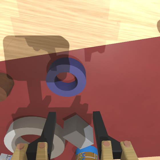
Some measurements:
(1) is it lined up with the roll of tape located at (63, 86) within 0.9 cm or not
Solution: No
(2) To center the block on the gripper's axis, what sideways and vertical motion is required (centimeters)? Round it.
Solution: Right by 0 cm, down by 9 cm
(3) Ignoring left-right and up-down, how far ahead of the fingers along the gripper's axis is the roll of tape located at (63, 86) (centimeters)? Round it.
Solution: Approx. 8 cm
